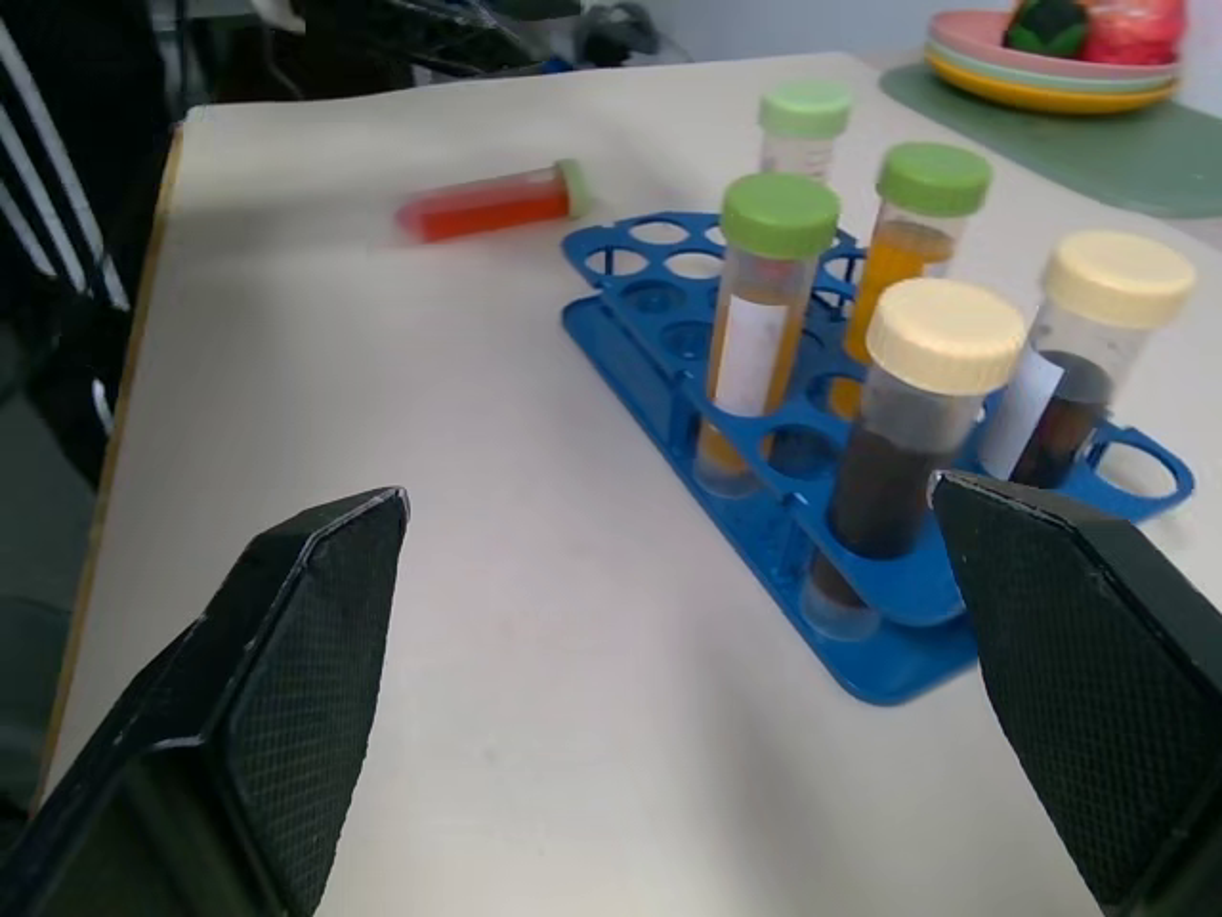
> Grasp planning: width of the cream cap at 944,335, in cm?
Approximately 3.2 centimetres.
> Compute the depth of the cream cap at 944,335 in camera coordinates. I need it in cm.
The camera is 17.3 centimetres from the cream cap at 944,335.
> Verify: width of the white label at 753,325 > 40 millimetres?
No.
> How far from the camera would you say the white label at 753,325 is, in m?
About 0.239 metres from the camera.
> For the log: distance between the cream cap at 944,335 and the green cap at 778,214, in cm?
About 6.7 centimetres apart.
